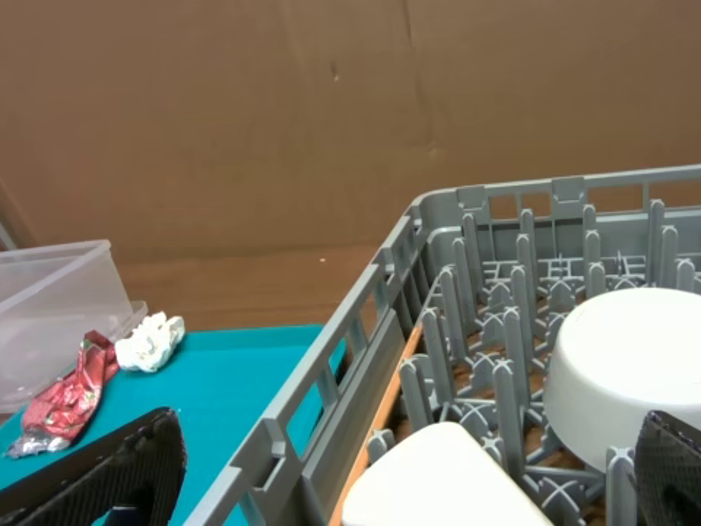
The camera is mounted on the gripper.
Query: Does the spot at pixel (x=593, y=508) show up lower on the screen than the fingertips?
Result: Yes
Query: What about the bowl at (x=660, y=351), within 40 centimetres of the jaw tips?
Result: Yes
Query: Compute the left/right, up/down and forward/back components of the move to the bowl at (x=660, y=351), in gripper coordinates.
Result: Right by 12.1 centimetres, down by 6.2 centimetres and forward by 11.7 centimetres
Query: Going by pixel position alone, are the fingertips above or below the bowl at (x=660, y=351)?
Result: Below
